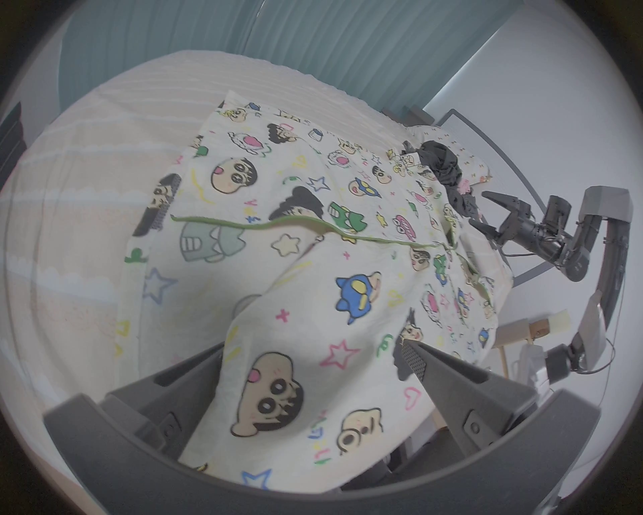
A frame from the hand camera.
How far away does pixel <246, 210> sit from the point where this was shot? Answer in a sentence.
That's 13.3cm.
Please tell me whether pixel <447, 192> or pixel <271, 340> is farther from the camera. Tell me briefly.
Farther: pixel <447, 192>
How much distance separates the camera from pixel <260, 311>? Tell me briefly.
Somewhere near 9.7cm.
